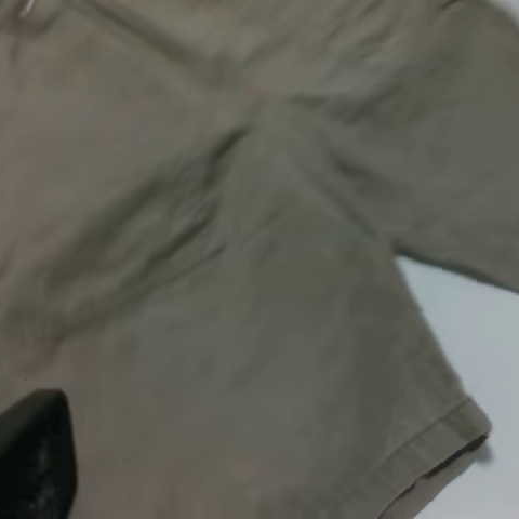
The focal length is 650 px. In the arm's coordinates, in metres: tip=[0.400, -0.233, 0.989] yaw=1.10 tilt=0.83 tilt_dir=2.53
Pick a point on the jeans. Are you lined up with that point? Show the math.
Jeans: pixel (228, 270)
Going straight down, the gripper lands at: (242, 516)
Offset right in the image: about -0.014 m
Offset up in the image: about 0.139 m
Image right, in the arm's axes = (cos(yaw), sin(yaw)) = (cos(1.10), sin(1.10)) = (0.454, 0.891)
Image up, in the arm's axes = (-sin(yaw), cos(yaw)) = (-0.891, 0.454)
Move = offset right * image right + offset up * image up = -0.014 * (0.454, 0.891) + 0.139 * (-0.891, 0.454) = (-0.130, 0.051) m
Target = tip + move = (0.400, -0.233) + (-0.130, 0.051) = (0.270, -0.182) m
Length of the move = sqrt((-0.130)^2 + 0.051^2) = 0.140 m
Lined up (within 0.02 m)? 0.140 >= 0.02, so no
